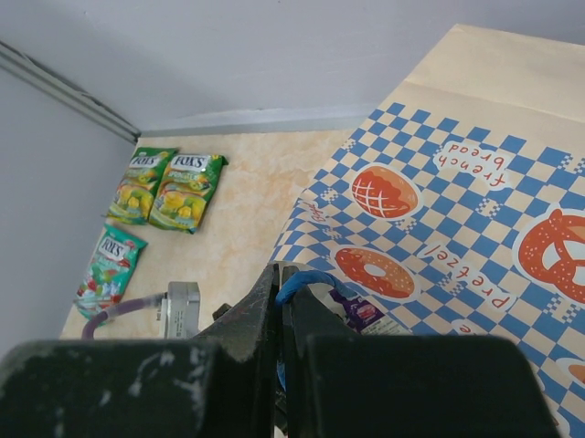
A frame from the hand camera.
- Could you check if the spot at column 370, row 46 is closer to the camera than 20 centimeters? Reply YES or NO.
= NO
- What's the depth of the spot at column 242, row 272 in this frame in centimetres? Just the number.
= 52.9
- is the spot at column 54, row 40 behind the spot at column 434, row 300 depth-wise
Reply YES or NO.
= YES
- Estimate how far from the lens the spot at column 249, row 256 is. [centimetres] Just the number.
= 53.1
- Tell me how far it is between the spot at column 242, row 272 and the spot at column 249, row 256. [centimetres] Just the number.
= 2.5
